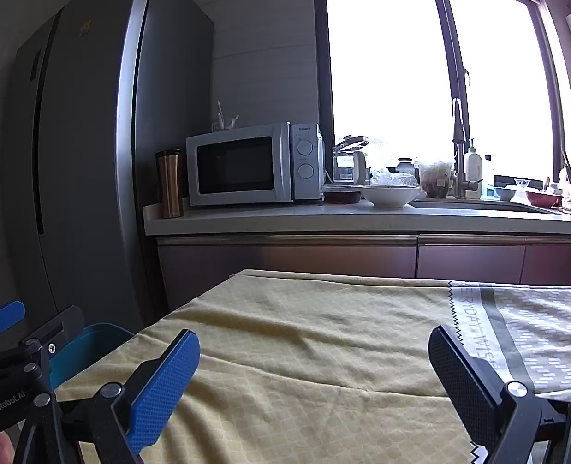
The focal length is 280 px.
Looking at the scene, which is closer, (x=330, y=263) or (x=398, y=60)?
(x=330, y=263)

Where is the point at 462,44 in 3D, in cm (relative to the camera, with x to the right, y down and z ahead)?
(88.2, -101.4, 102.6)

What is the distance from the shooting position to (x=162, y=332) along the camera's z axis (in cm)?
32.0

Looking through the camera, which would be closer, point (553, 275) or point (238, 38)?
point (553, 275)

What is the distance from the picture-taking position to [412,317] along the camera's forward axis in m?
0.32

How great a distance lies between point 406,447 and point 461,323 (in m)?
0.21

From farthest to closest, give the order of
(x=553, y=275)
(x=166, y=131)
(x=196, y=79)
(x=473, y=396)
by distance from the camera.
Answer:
(x=196, y=79) → (x=166, y=131) → (x=553, y=275) → (x=473, y=396)

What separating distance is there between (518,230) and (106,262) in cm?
115.4

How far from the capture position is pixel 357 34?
44.81 inches

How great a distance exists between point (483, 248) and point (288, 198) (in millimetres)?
567

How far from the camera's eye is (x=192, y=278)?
0.77 meters

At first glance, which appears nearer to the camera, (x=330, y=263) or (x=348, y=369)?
(x=348, y=369)

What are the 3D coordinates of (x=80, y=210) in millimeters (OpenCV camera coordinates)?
(-628, -79, 700)

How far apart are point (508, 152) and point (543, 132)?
0.32 m

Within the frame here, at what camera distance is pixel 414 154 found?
3.844 ft

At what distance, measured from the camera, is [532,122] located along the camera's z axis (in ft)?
3.34

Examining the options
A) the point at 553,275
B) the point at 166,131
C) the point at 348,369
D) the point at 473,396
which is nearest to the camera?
the point at 473,396

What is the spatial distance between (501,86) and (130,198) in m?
1.73

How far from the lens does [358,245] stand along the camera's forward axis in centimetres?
65.6

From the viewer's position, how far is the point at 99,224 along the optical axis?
0.69 metres

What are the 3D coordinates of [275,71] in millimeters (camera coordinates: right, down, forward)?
(-60, -726, 1136)

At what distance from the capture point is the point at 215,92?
1.20 m

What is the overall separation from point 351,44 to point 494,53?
80.2cm
